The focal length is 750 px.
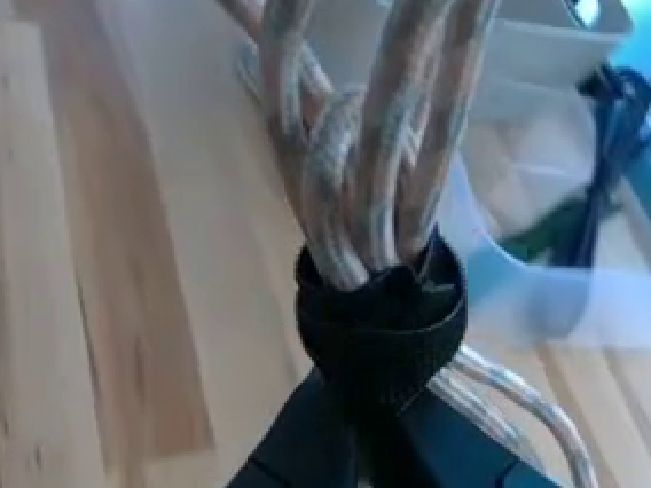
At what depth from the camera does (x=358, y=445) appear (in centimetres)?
8.2

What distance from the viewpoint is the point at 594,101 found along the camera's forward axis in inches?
18.32

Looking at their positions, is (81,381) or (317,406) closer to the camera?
(317,406)

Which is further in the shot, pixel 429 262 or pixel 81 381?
pixel 81 381

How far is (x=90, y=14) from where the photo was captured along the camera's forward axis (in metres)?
0.389

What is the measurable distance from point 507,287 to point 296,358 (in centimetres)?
9.5

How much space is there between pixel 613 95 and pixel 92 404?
32.4 cm

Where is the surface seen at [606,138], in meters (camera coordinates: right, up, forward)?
(0.155, 0.058, 0.417)

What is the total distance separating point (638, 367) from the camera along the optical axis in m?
0.406

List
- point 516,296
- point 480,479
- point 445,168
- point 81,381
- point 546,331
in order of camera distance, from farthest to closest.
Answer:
point 546,331
point 516,296
point 81,381
point 445,168
point 480,479

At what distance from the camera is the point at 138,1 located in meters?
0.409

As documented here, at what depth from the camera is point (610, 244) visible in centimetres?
45.4

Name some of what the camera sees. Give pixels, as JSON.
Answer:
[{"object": "pale coiled USB cable", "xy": [413, 44]}]

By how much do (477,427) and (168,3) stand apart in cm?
38.3

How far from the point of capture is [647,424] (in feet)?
1.268

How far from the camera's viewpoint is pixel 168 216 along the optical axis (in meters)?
0.338

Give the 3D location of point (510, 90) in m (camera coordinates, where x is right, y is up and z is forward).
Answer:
(0.105, 0.087, 0.431)

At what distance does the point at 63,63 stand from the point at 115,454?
198 mm
